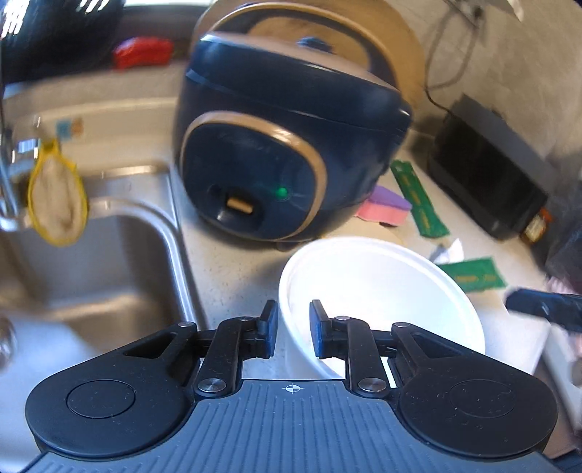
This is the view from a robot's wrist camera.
What is the distance between the camera and the point at 238,171?

roughly 172 millimeters

Depth of the point at 333,329 from the viewer?

roughly 104 millimeters

Let me check the distance from the point at 489,330 to the point at 238,171.

roughly 373 millimeters

Which of the two, the point at 345,228 or the point at 499,162, is further from the camera?

the point at 499,162

Any idea how far the point at 333,329 is from the point at 345,228?

roughly 242 millimeters

How far into the scene is the point at 451,365, counting from the camera?

roughly 61 millimeters

What's the depth to the point at 83,310?

roughly 312 millimeters

I want to know how far the point at 451,365 is from the point at 83,310.

roughly 454 millimeters

